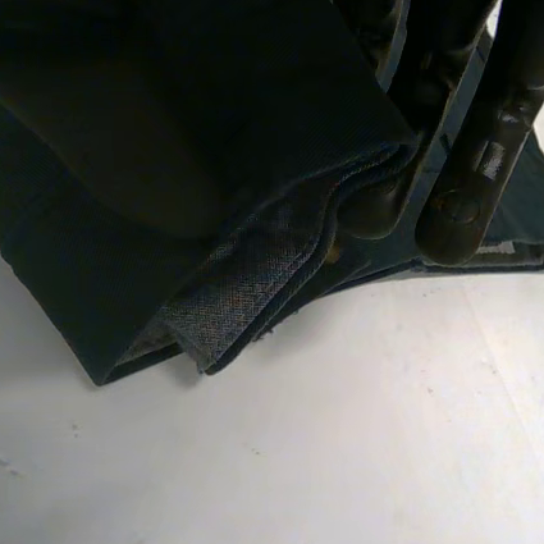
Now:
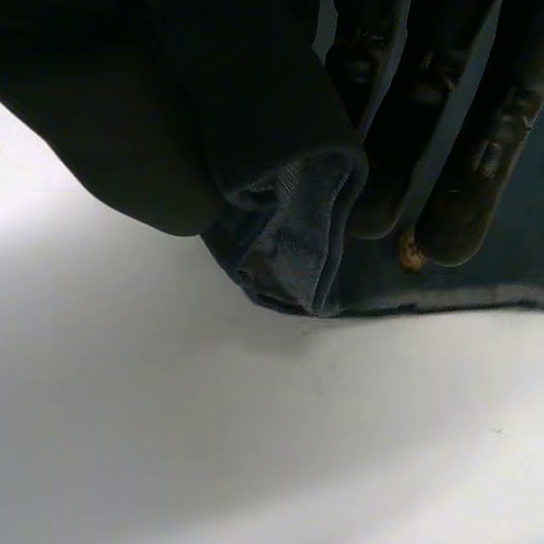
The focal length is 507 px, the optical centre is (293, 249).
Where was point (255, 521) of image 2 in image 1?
out of view
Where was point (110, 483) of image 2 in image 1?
out of view
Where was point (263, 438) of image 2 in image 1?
out of view
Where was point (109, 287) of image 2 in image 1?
out of view
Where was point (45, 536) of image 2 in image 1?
out of view
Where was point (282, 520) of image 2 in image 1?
out of view
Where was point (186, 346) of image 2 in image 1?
out of view
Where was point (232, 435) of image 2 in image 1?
out of view
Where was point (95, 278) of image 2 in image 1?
out of view
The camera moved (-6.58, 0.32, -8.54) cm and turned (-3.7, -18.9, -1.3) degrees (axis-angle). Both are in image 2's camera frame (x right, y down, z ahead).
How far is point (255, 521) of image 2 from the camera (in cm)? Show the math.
Same point in image 1: out of view, so can't triangulate
Estimated depth: about 18.8 cm
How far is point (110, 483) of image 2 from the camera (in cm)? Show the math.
Same point in image 1: out of view, so can't triangulate
Estimated depth: about 18.0 cm
